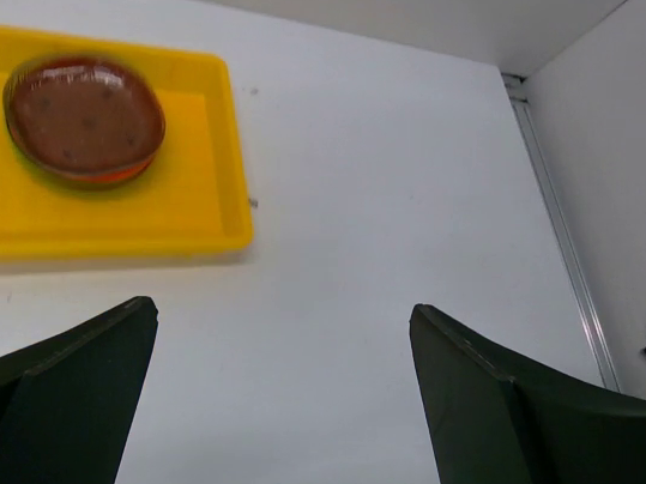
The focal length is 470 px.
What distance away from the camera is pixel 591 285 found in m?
0.85

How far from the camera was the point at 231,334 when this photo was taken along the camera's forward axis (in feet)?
1.67

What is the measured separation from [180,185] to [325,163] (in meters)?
0.20

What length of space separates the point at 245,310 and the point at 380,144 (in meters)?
0.34

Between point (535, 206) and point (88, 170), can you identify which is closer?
point (88, 170)

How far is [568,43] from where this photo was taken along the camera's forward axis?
913mm

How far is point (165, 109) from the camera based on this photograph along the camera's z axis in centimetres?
56.6

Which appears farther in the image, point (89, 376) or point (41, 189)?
point (41, 189)

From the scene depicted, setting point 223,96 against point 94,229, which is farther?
point 223,96

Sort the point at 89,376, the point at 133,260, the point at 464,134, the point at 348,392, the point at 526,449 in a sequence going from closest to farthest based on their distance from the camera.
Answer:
the point at 526,449 → the point at 89,376 → the point at 133,260 → the point at 348,392 → the point at 464,134

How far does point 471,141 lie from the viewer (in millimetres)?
802

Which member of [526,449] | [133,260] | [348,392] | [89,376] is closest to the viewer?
[526,449]

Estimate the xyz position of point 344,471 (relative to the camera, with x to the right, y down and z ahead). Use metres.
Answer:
(0.024, 0.254, 0.512)

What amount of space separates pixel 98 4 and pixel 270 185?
1.018ft

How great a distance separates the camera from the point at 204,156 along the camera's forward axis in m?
0.57

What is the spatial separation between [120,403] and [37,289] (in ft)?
1.28

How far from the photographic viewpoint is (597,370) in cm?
75.0

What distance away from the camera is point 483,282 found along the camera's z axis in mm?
703

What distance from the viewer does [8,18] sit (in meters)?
0.52

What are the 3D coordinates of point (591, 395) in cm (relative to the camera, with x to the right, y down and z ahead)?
(4.3, 2.5, 7.6)

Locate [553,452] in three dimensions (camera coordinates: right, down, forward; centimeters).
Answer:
(3.2, 2.9, 6.6)

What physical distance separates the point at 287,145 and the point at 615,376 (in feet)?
2.15

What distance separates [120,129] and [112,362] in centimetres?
43.1
